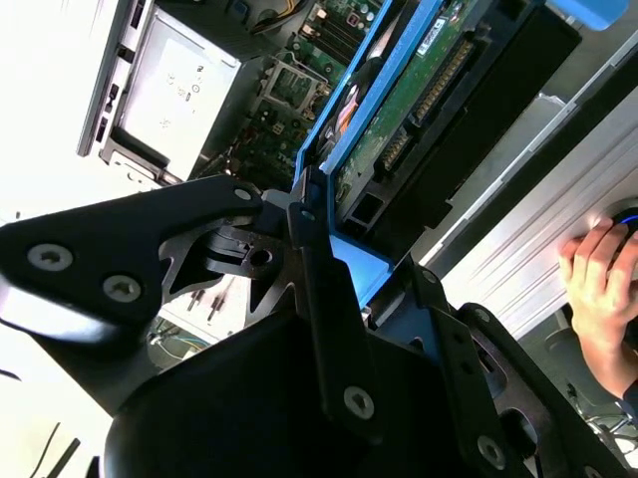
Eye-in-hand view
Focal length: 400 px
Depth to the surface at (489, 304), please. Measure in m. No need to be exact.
0.59 m
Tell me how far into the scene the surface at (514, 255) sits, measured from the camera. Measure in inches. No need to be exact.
22 in
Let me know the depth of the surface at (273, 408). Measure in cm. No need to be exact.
7 cm
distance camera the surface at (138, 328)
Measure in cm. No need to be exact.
7 cm
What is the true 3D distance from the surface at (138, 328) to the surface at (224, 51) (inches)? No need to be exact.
12 in
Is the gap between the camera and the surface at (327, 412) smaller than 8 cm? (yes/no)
Yes
